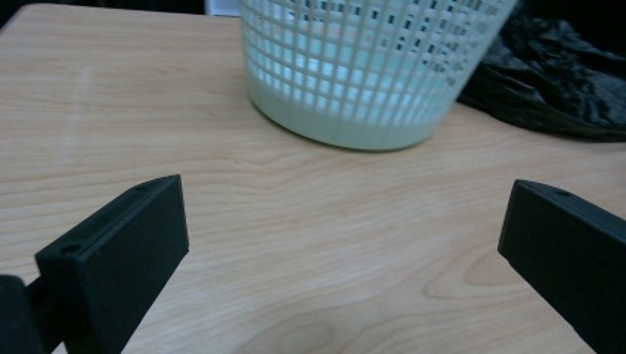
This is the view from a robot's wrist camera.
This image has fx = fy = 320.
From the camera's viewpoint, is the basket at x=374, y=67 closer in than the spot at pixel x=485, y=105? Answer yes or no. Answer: Yes.
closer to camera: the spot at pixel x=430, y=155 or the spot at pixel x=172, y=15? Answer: The spot at pixel x=430, y=155.
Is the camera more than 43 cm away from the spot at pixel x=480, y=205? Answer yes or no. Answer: No.
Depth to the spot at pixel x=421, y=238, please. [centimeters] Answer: 19.2 cm.
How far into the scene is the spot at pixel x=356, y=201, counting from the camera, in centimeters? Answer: 20.8 cm.
